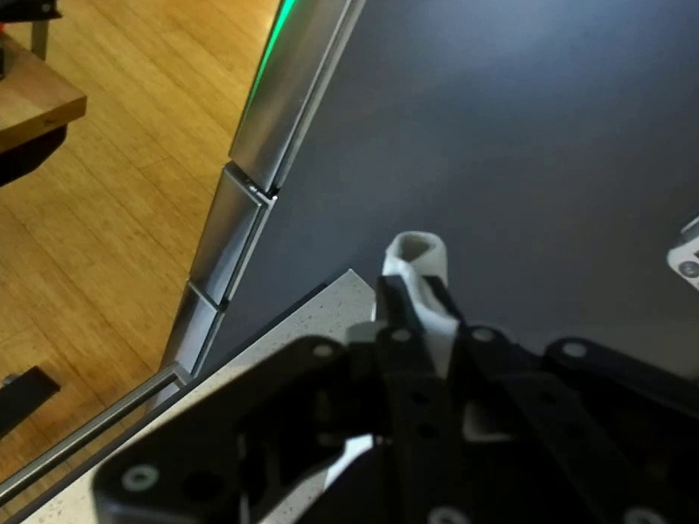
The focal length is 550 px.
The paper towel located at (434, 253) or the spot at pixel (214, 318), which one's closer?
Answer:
paper towel located at (434, 253)
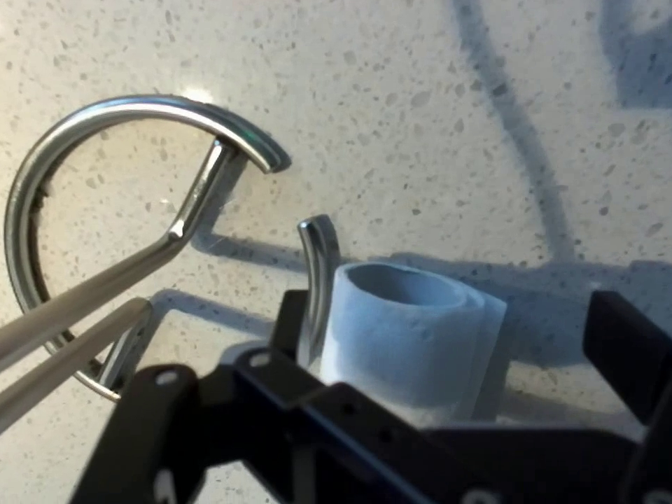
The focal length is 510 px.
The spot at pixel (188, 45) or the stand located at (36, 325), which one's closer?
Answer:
stand located at (36, 325)
